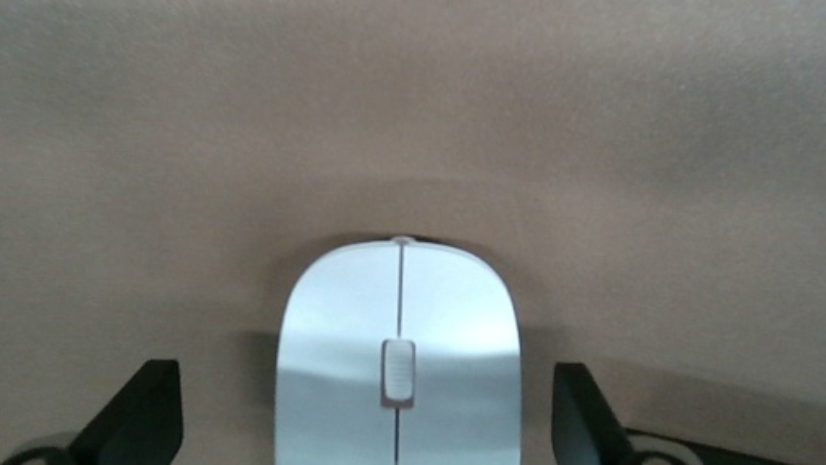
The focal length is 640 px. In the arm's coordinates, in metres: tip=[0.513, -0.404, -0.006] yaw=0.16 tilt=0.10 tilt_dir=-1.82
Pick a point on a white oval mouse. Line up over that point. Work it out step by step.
White oval mouse: pixel (396, 372)
Going straight down, the gripper lands at: (367, 405)
Error right in the picture ≈ 0.009 m
Error up in the picture ≈ 0.020 m
Picture right, in the arm's axes = (cos(yaw), sin(yaw)) = (cos(0.16), sin(0.16)) = (0.987, 0.159)
Picture up, in the arm's axes = (-sin(yaw), cos(yaw)) = (-0.159, 0.987)
Move = error right * picture right + error up * picture up = 0.009 * (0.987, 0.159) + 0.020 * (-0.159, 0.987) = (0.006, 0.021) m
Goal = tip + move = (0.513, -0.404) + (0.006, 0.021) = (0.519, -0.383) m
Length of the move = sqrt(0.006^2 + 0.021^2) = 0.022 m
Already lined up (within 0.02 m)? 0.022 >= 0.02, so no
